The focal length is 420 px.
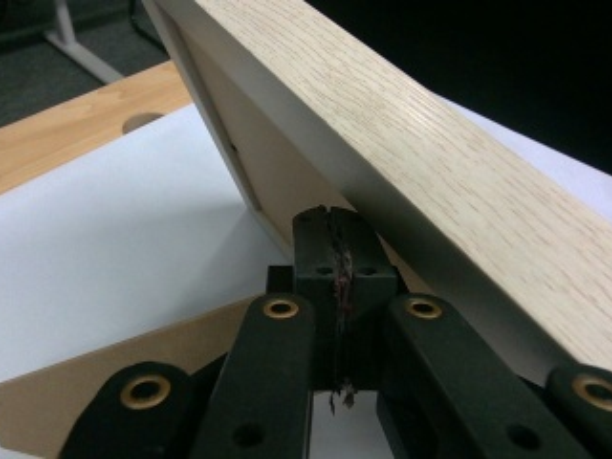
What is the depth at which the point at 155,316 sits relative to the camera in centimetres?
24.5

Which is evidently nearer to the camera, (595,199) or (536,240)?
(536,240)

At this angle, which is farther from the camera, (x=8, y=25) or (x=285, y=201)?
(x=8, y=25)

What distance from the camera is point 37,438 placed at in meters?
0.19

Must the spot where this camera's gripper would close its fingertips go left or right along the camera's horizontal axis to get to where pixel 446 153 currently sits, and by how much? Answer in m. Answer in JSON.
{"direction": "right", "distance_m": 0.031}

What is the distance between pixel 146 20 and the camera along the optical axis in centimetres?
180.5

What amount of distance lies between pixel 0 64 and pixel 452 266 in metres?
1.85

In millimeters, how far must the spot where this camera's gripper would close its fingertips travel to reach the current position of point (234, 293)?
165

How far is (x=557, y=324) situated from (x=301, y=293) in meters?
0.05

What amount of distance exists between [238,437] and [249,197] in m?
0.25

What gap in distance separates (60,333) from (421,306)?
0.23 meters

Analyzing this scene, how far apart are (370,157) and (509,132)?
0.42 metres

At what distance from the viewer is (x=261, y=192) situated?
0.27m

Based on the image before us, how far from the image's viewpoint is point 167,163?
33.4cm

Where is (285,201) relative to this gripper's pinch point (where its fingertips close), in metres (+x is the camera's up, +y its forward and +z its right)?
(0.017, 0.116, -0.016)

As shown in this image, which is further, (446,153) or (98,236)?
(98,236)

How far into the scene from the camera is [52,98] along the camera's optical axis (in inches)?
53.37

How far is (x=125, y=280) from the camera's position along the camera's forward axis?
258 millimetres

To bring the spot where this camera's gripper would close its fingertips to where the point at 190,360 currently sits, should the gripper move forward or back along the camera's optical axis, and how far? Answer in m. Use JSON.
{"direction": "forward", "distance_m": 0.082}

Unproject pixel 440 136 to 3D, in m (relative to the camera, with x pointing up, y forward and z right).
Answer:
(0.024, 0.110, 0.035)

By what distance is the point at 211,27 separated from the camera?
0.13 meters

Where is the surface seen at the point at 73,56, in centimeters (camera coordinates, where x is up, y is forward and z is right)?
(63.8, 148.5, -85.6)

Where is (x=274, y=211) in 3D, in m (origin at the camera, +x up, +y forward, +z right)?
(0.012, 0.264, -0.020)

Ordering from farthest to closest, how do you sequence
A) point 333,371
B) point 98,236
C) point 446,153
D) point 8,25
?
1. point 8,25
2. point 98,236
3. point 446,153
4. point 333,371

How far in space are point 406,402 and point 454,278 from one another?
0.138ft

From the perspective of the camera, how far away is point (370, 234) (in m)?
0.10

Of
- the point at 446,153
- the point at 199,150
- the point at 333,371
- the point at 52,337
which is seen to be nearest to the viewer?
the point at 333,371
